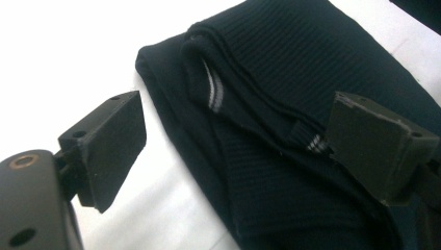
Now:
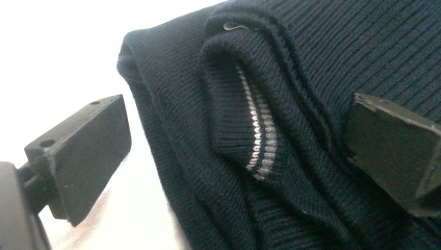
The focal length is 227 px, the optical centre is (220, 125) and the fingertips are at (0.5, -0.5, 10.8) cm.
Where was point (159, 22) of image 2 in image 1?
[159, 40]
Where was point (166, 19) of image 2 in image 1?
[163, 38]
